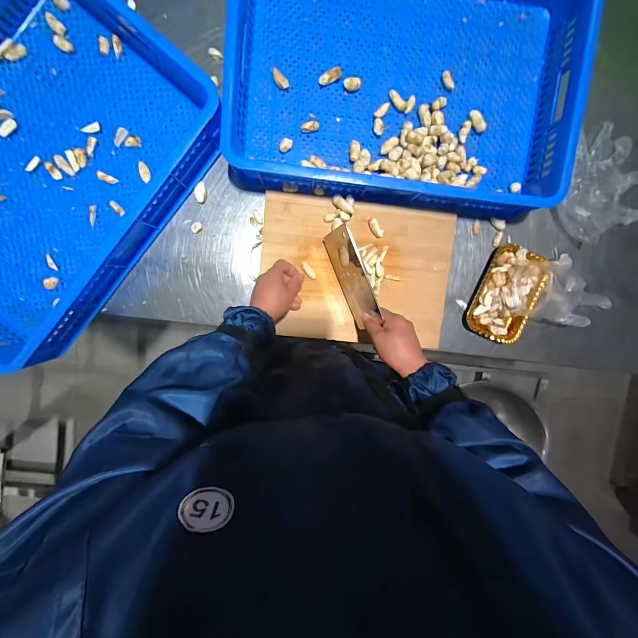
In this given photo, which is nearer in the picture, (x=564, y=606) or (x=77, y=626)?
(x=77, y=626)

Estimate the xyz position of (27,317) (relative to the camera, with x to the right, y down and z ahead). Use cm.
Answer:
(-57.0, -0.4, 56.4)

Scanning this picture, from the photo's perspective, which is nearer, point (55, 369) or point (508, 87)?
point (508, 87)

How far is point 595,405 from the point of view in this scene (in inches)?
58.14

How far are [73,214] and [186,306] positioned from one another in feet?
0.865

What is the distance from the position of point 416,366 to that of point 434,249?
27.1 centimetres

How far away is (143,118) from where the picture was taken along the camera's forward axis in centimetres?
53.2

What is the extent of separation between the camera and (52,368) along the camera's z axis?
50.94 inches

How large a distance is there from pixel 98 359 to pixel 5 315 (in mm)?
841

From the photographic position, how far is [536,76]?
21.74 inches

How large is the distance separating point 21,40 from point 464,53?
794 mm

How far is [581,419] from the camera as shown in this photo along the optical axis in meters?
1.554

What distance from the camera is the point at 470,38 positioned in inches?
21.34

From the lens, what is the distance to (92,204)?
54.3 cm

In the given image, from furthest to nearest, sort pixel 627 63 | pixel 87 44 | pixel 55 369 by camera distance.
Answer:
1. pixel 55 369
2. pixel 627 63
3. pixel 87 44

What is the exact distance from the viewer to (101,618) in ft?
0.395

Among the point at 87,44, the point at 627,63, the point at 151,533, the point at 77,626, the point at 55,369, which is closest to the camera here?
the point at 77,626

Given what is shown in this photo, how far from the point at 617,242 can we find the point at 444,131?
435 mm

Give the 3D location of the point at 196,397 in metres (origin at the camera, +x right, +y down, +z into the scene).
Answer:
(-0.138, 0.088, 0.323)

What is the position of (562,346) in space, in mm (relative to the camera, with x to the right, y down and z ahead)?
(530, 59, 629)

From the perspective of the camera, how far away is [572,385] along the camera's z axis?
60.41 inches

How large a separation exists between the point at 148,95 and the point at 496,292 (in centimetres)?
76.2

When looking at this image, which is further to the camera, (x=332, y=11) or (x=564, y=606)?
(x=332, y=11)
